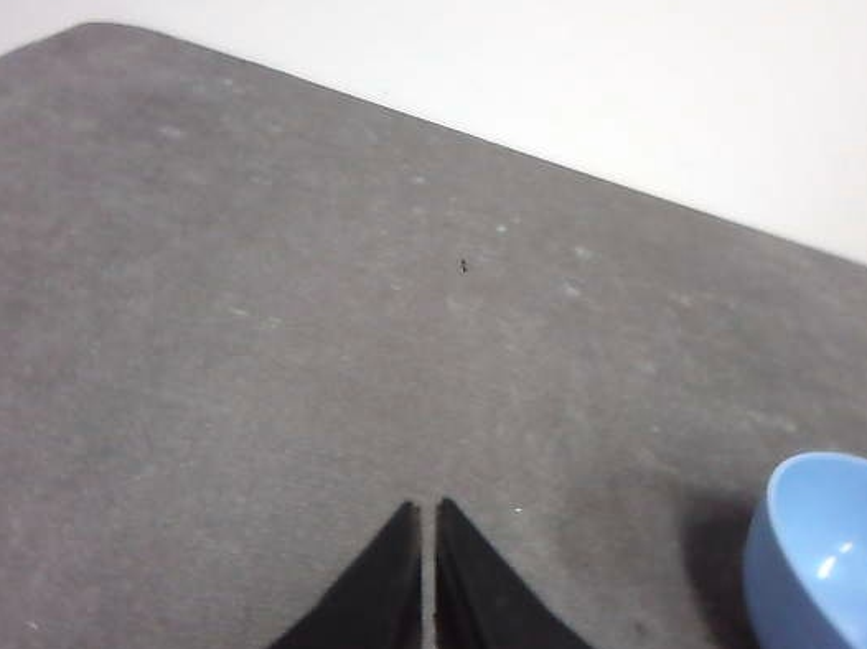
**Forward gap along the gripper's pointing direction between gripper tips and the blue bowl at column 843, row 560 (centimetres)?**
15.8 cm

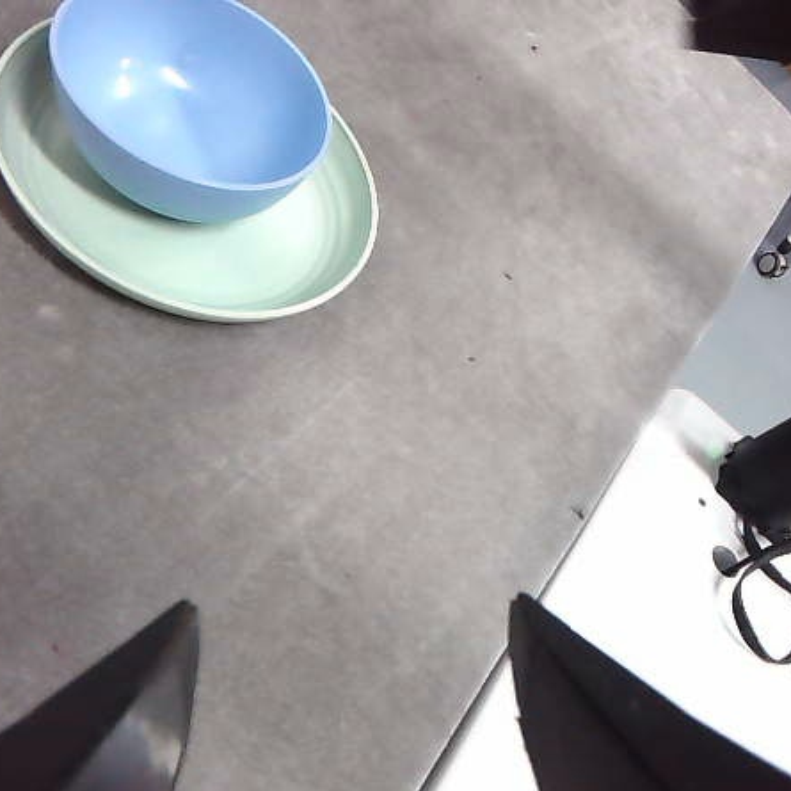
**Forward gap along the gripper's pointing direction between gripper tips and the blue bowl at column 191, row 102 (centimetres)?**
38.2 cm

